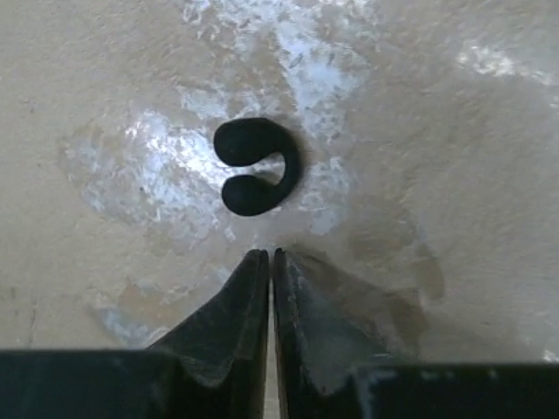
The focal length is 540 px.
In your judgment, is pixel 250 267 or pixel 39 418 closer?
pixel 39 418

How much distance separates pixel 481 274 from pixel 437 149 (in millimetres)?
33

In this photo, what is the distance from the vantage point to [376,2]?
0.443 feet

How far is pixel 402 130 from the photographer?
0.138 m

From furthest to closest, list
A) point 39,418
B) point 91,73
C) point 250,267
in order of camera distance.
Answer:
point 91,73, point 250,267, point 39,418

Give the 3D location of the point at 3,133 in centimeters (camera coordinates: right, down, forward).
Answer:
(-9.4, -2.6, 18.1)

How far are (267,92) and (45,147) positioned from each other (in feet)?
0.262

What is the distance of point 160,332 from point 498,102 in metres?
0.119

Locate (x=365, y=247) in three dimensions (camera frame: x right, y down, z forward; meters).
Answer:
(0.023, 0.010, 0.146)

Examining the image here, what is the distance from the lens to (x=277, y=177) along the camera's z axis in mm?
150

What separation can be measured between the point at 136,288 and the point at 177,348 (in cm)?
9.7

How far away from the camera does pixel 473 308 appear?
0.455 ft

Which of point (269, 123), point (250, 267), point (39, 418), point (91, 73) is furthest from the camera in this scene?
point (91, 73)

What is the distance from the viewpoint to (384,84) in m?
0.138

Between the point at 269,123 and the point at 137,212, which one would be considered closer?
the point at 269,123

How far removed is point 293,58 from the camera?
0.473ft

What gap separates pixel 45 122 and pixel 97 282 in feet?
0.182

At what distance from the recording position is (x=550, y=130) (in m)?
0.127

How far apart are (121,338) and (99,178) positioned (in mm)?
53

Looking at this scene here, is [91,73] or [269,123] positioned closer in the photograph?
[269,123]

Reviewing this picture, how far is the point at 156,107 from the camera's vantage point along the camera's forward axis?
6.31 inches

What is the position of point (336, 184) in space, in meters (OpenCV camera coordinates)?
(0.015, -0.007, 0.146)

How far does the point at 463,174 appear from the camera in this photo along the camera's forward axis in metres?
0.134
